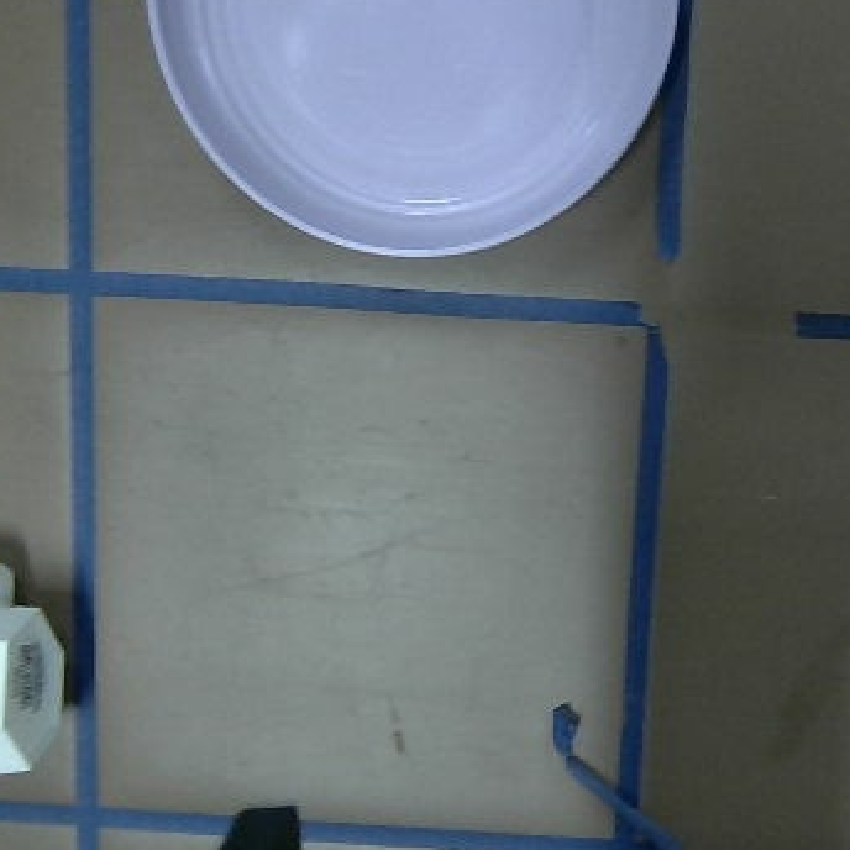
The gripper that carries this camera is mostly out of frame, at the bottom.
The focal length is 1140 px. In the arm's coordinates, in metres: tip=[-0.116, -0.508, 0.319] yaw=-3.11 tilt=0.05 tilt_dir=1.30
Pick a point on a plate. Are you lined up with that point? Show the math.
Plate: at (411, 6)
Going straight down, the gripper lands at: (612, 422)
Error right in the picture: about -0.079 m
Error up in the picture: about 0.168 m
Picture right, in the arm's axes = (cos(yaw), sin(yaw)) = (cos(-3.11), sin(-3.11)) = (-1.000, -0.032)
Picture up, in the arm's axes = (-sin(yaw), cos(yaw)) = (0.032, -1.000)
Move = error right * picture right + error up * picture up = -0.079 * (-1.000, -0.032) + 0.168 * (0.032, -1.000) = (0.084, -0.165) m
Target = tip + move = (-0.116, -0.508) + (0.084, -0.165) = (-0.032, -0.673) m
Distance to move = sqrt(0.084^2 + (-0.165)^2) = 0.185 m
Lined up (within 0.02 m)? 0.185 >= 0.02, so no
